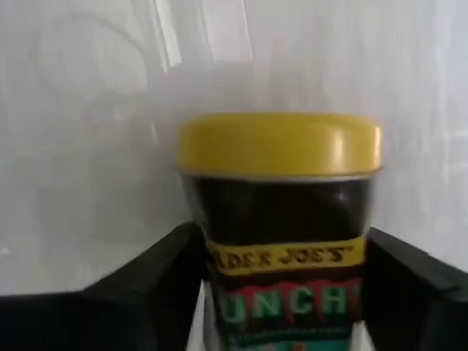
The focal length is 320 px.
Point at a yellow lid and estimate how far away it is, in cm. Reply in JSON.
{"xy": [234, 144], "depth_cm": 7.3}
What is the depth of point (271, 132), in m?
0.07
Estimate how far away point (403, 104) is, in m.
0.10
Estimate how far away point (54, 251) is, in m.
0.11
